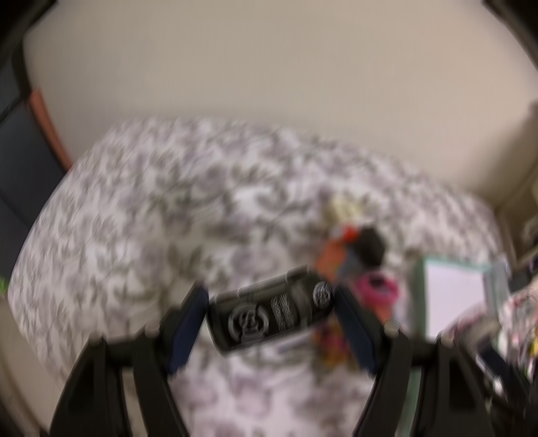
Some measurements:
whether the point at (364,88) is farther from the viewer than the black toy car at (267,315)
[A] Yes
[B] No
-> [A] Yes
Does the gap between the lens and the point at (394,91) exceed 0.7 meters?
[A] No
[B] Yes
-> [A] No
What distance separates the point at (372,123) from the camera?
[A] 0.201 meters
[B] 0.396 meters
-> [B] 0.396 meters
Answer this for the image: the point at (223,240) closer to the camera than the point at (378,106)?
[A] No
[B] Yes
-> [B] Yes
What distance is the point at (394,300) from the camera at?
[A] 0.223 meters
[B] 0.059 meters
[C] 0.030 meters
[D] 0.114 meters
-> [A] 0.223 meters
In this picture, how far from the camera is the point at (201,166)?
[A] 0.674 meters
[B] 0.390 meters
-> [B] 0.390 meters
